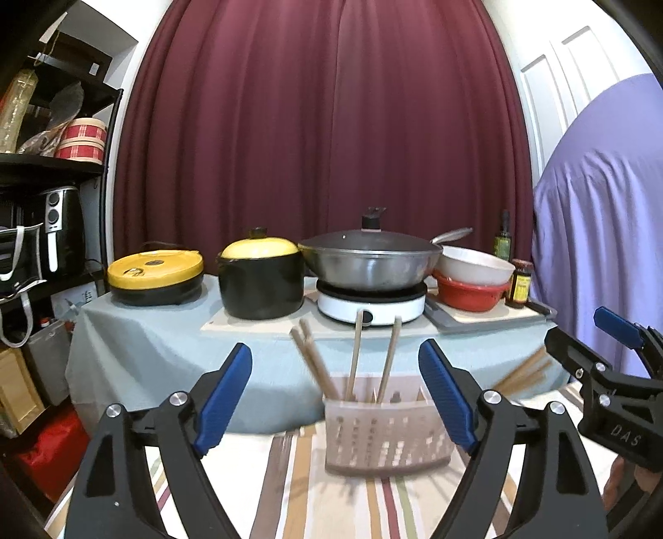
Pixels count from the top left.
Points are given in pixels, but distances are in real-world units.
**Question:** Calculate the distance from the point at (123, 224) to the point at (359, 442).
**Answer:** 1142 millimeters.

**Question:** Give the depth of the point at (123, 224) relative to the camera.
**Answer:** 778 millimeters.

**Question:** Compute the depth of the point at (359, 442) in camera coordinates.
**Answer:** 263 millimeters.

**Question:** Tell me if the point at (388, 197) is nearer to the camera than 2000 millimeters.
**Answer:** Yep.

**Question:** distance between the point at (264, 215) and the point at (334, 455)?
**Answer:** 832 millimeters.

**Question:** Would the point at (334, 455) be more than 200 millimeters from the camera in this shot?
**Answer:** Yep.

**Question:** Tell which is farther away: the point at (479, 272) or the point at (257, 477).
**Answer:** The point at (479, 272).

